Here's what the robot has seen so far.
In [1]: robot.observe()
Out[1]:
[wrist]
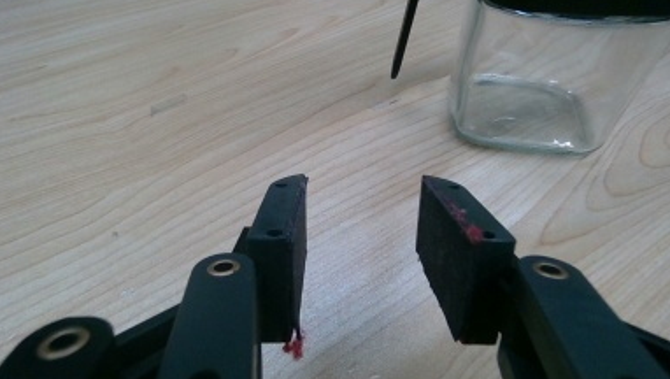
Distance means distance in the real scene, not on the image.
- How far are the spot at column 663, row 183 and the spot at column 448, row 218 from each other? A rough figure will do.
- Estimated: 146 mm.
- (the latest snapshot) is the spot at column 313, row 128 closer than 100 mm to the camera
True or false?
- False.
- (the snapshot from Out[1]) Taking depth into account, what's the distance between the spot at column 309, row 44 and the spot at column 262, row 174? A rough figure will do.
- Straight line: 128 mm.
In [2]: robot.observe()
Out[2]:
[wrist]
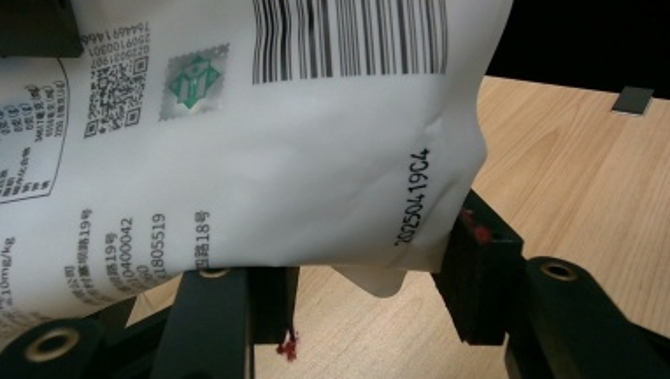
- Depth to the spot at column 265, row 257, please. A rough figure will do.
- Around 63 mm.
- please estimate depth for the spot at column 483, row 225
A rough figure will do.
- The depth is 74 mm.
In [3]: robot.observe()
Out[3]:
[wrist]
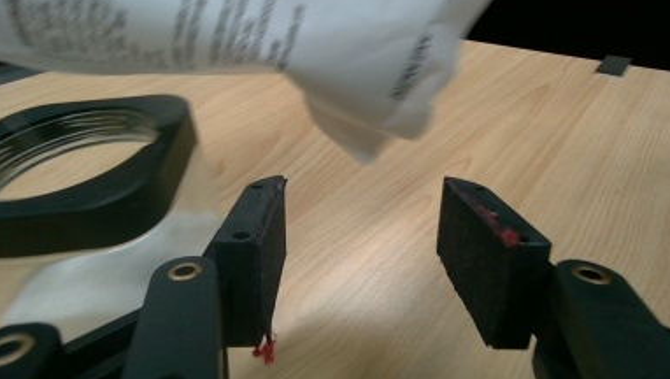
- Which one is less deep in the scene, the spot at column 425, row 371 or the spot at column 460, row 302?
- That would be the spot at column 425, row 371.
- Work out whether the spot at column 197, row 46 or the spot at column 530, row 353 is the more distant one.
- The spot at column 530, row 353 is the farther one.
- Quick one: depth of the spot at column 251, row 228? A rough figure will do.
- 76 mm.
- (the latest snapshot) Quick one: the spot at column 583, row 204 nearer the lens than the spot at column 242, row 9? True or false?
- False.
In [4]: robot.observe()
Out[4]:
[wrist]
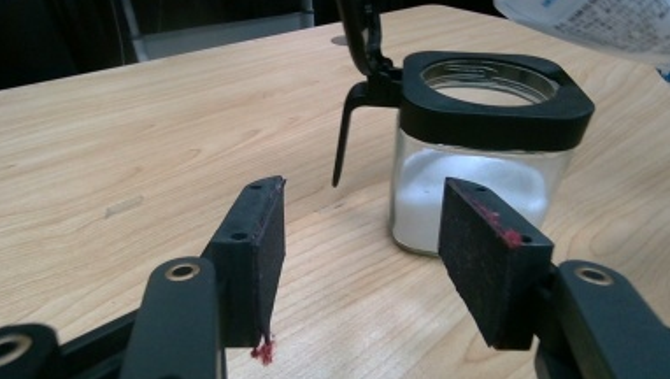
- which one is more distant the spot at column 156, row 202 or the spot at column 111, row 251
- The farther one is the spot at column 156, row 202.
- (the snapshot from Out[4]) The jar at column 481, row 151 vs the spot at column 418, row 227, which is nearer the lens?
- Going with the jar at column 481, row 151.
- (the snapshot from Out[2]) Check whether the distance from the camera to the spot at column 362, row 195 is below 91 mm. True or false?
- True.
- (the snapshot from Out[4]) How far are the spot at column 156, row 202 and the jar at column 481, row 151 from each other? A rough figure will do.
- Around 185 mm, point to point.
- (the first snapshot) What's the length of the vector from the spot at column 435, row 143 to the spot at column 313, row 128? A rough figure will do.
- Somewhere around 63 mm.
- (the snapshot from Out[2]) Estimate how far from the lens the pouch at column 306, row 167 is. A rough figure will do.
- Roughly 60 mm.
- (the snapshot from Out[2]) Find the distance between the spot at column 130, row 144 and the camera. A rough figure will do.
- 66 mm.
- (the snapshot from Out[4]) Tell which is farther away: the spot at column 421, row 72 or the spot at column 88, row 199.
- The spot at column 88, row 199 lies farther out.
